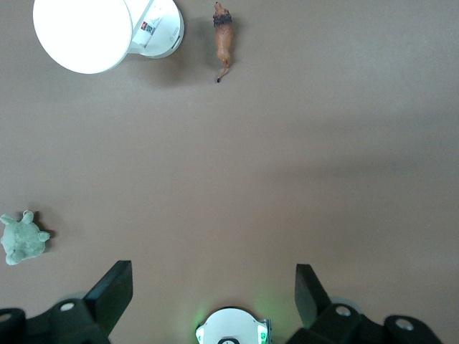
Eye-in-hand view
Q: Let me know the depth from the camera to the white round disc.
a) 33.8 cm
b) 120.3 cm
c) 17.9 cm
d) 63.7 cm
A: a) 33.8 cm
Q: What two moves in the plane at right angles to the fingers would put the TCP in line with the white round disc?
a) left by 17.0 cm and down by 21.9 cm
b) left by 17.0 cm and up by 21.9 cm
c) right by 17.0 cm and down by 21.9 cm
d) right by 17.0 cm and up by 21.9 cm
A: b) left by 17.0 cm and up by 21.9 cm
